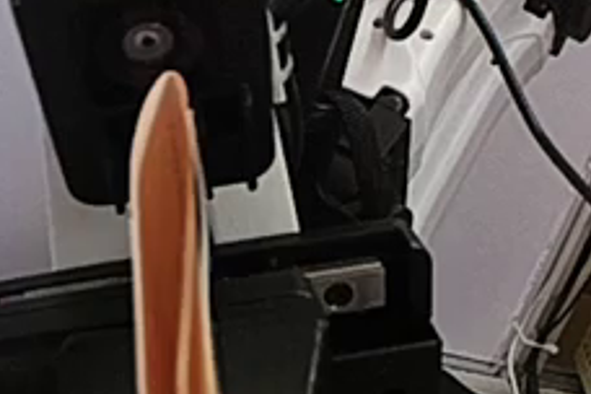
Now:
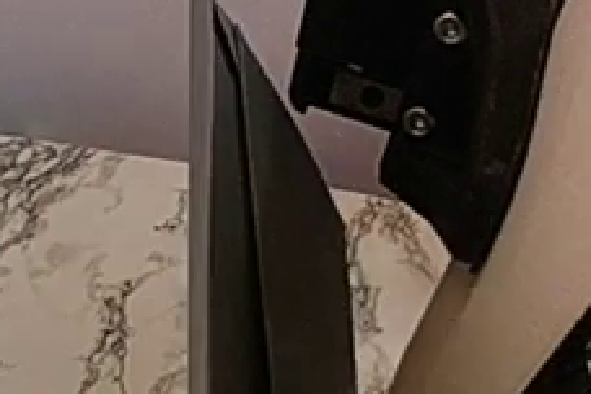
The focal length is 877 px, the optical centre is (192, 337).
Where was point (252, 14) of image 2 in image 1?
out of view
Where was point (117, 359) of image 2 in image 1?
out of view
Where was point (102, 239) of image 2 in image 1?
out of view
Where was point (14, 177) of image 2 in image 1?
out of view
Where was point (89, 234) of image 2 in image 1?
out of view
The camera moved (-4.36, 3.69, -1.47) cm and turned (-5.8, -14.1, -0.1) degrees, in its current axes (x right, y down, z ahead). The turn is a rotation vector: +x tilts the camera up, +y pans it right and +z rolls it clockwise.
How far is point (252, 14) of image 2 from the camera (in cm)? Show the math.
Same point in image 1: out of view, so can't triangulate
Depth by eye ≈ 63.5 cm
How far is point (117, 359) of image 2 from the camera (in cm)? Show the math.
Same point in image 1: out of view, so can't triangulate
Depth by eye ≈ 48.1 cm
